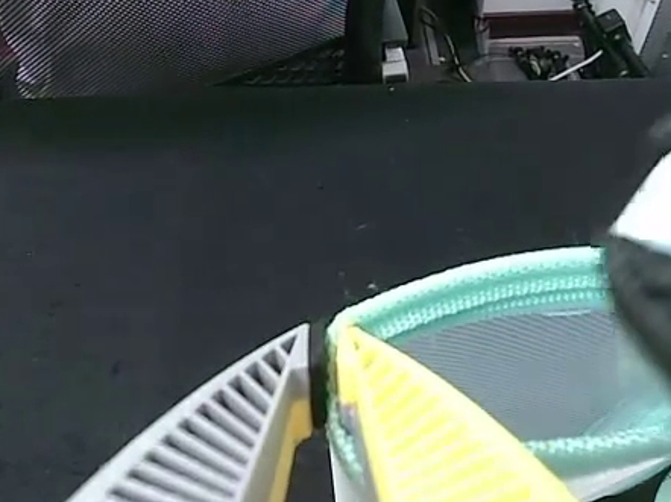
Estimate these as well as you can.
### pixel [169, 190] vs pixel [489, 401], which is further away
That's pixel [169, 190].

### Which of these is closer to the viewer: pixel [172, 463] or pixel [149, 294]?
Pretty sure it's pixel [172, 463].

### whats closer to the camera pixel [454, 166] or pixel [407, 382]
Pixel [407, 382], I think.

### distance from pixel [407, 382] to pixel [454, 166]?
About 29.5 centimetres.

### For this image, determine the depth of pixel [603, 123].
Somewhere near 40.2 centimetres.

### From pixel [169, 190], how far is pixel [149, 294]?
Best guess: 7.4 centimetres.

### Estimate the true distance between pixel [172, 463] and pixel [603, 123].
About 36.9 centimetres, straight-line.

